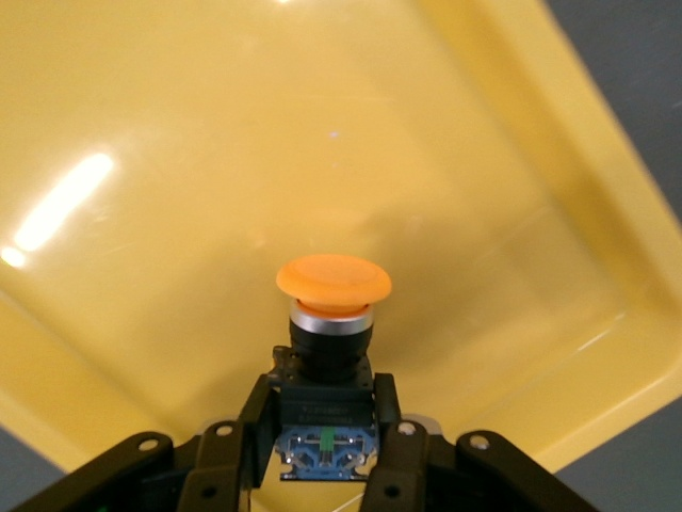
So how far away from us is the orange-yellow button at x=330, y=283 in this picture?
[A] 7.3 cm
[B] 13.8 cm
B

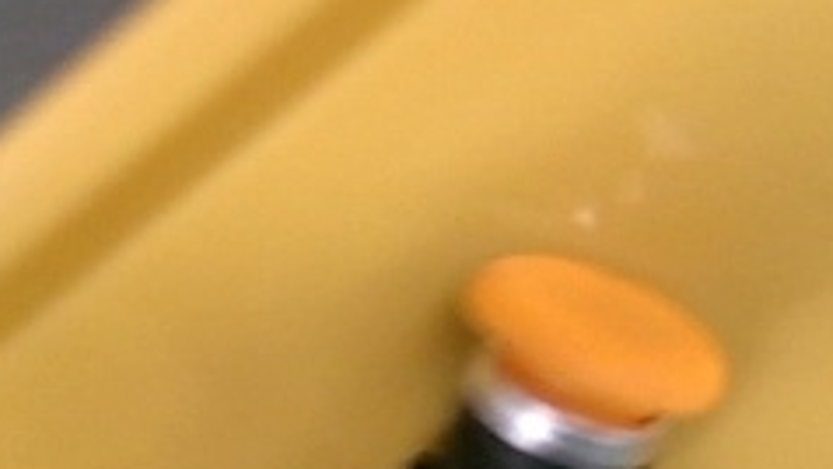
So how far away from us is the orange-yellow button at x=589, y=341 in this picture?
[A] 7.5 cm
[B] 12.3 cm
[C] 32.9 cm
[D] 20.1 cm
D

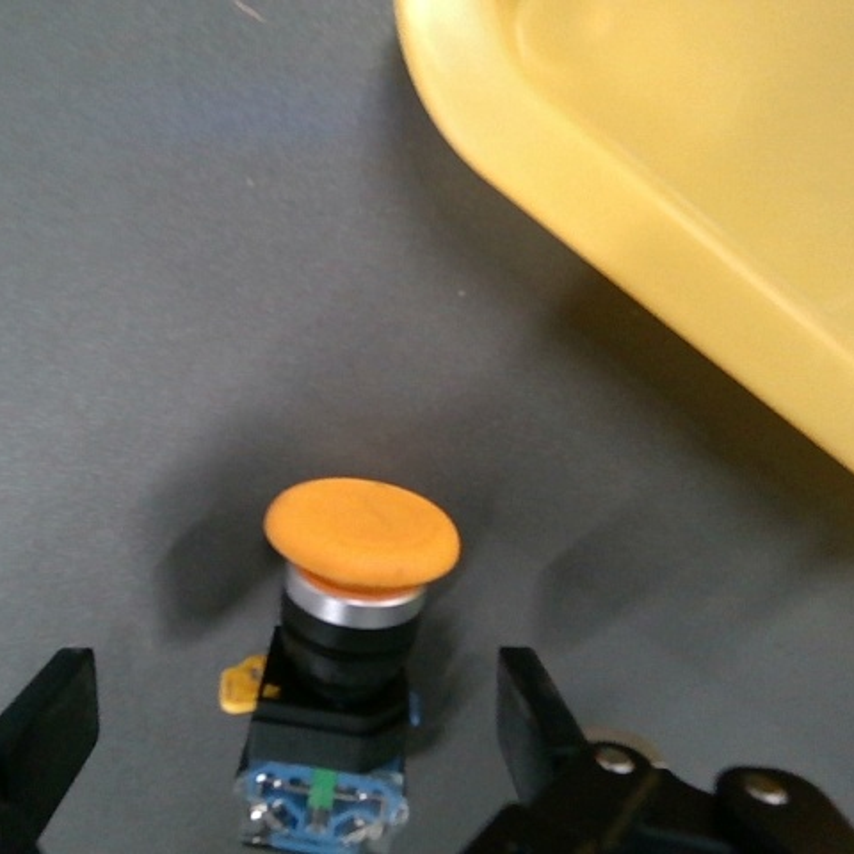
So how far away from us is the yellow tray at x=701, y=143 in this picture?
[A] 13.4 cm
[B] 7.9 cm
A

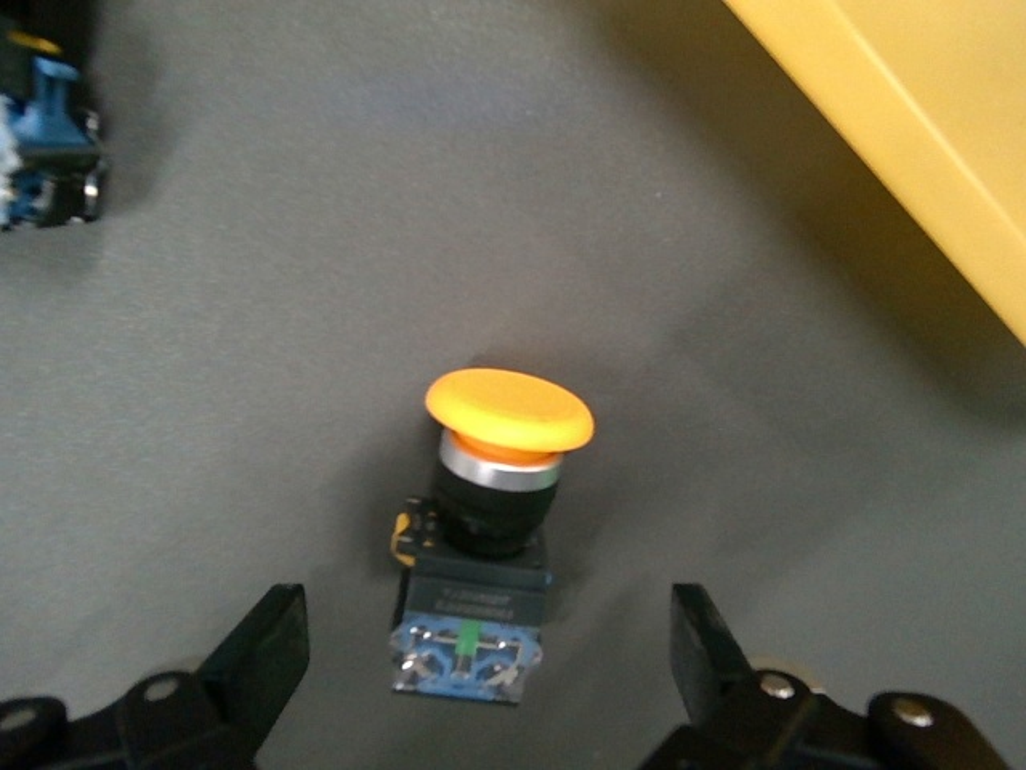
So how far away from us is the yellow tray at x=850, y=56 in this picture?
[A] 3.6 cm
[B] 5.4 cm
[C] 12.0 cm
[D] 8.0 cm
C

